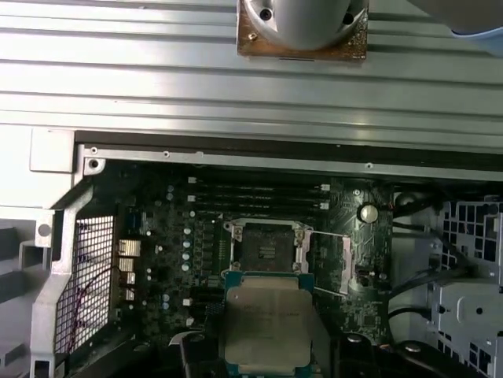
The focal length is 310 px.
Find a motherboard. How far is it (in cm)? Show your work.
Pixel: (200, 224)
Edge pixels: (119, 254), (389, 259)
Apparent size = √((389 - 119)² + (259 - 254)²) = 270 px
Real size ≈ 30.0 cm
Distance from the camera = focal length · real size / apparent size = 310 · 30.0 / 270 = 34.4 cm
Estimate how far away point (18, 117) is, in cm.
38.6
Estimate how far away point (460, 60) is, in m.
0.385
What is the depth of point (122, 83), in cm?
38.6
